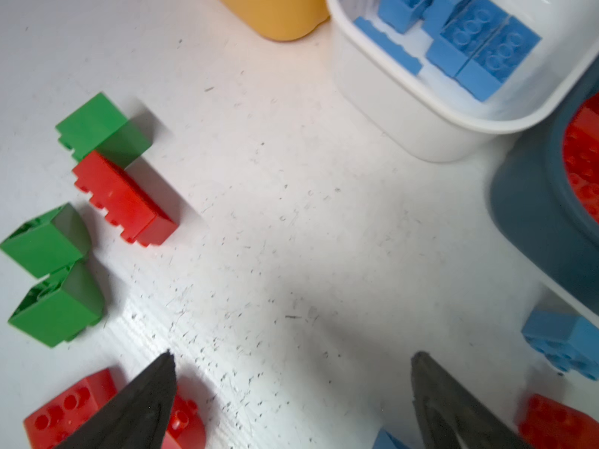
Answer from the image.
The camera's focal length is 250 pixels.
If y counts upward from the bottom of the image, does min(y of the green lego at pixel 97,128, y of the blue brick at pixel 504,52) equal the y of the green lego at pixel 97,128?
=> Yes.
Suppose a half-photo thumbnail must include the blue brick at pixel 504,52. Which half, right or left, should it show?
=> Right.
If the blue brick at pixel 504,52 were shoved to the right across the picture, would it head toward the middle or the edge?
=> The edge.
